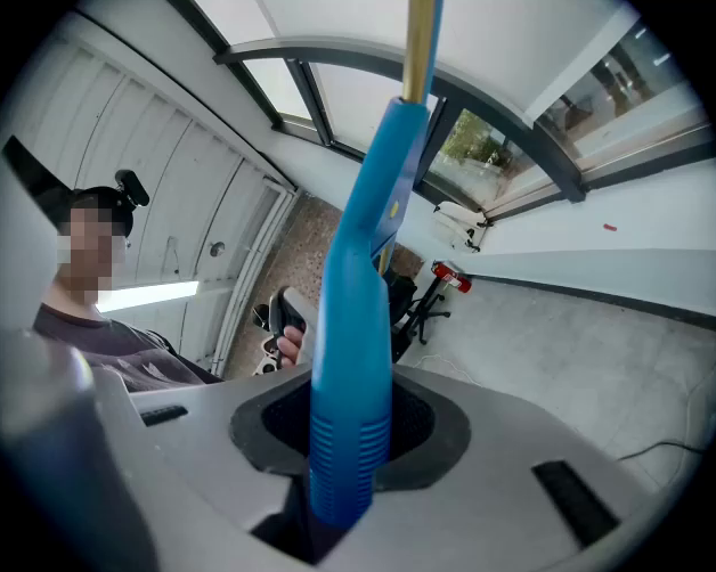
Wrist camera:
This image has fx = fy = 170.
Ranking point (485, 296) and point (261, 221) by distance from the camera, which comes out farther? I think point (261, 221).
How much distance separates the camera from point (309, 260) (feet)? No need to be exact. Approximately 8 ft.
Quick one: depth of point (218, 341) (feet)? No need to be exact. Around 9 ft.
